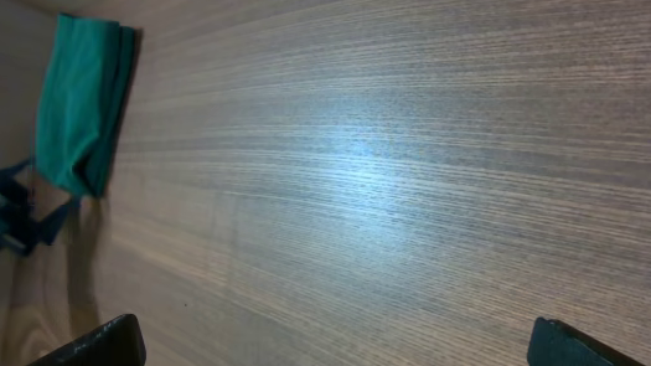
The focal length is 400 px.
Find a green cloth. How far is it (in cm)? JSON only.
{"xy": [81, 104], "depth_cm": 56.4}
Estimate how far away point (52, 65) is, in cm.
61.6
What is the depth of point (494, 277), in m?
0.248
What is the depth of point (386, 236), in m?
0.296
